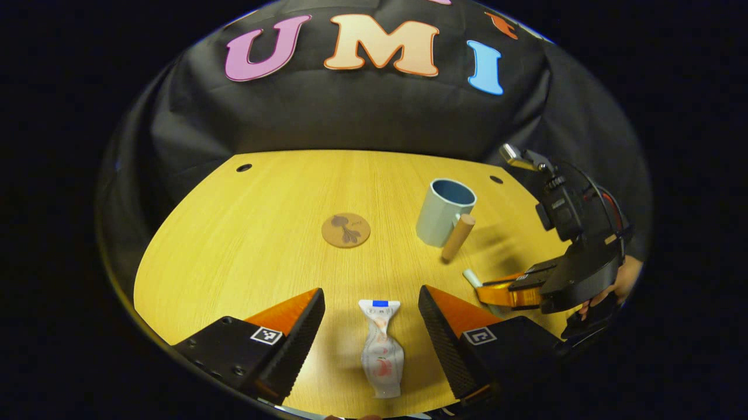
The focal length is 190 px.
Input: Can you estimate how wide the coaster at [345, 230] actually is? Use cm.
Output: 7.8
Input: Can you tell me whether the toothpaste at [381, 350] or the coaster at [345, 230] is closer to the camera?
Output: toothpaste
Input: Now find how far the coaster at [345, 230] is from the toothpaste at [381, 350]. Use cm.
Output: 20.7
